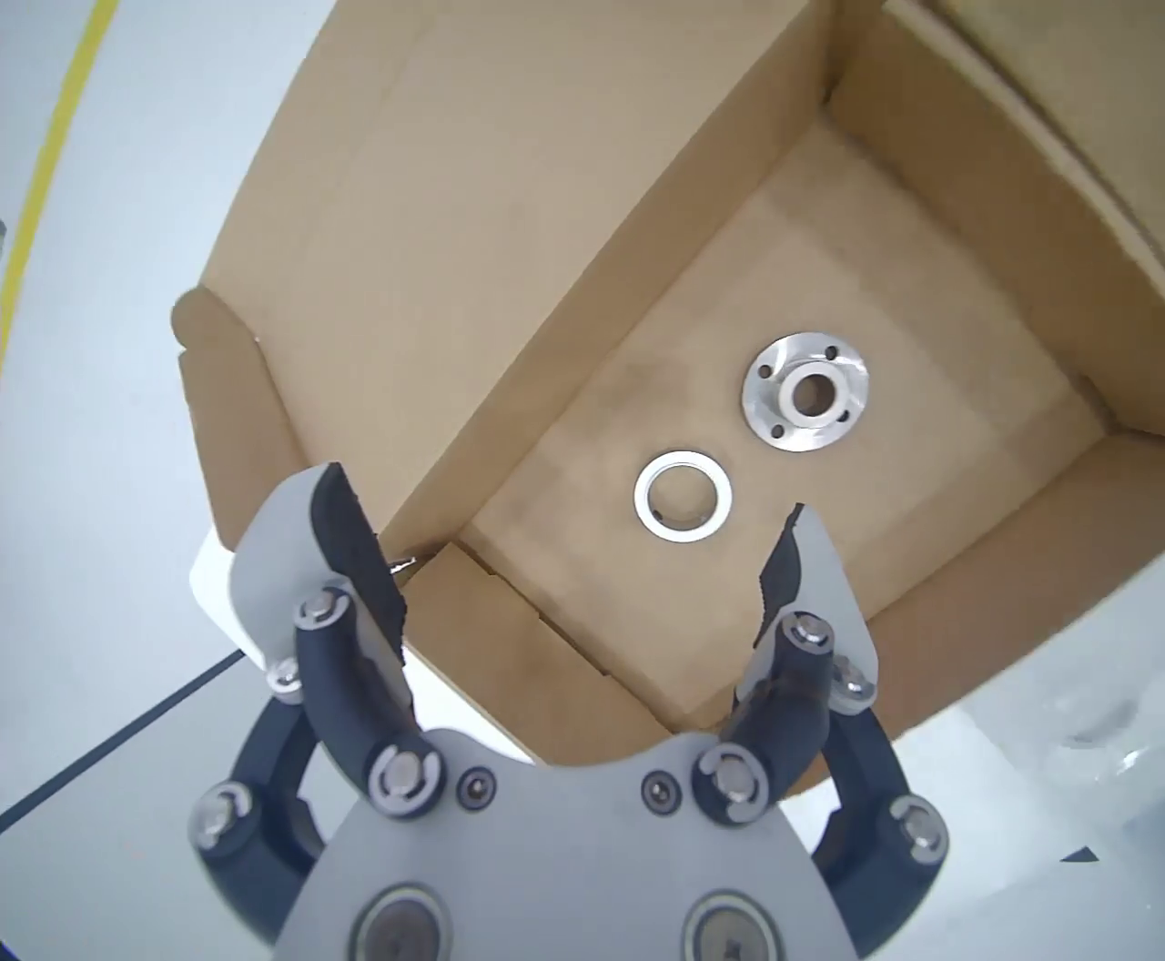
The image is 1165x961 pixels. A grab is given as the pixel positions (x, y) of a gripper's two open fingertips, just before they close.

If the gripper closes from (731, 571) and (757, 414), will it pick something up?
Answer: No

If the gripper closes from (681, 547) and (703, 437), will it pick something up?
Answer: Yes

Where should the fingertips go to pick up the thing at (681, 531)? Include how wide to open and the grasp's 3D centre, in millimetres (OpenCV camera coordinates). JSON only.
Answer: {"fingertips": [[616, 494], [751, 489]], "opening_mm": 71, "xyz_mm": [62, 4, 237]}

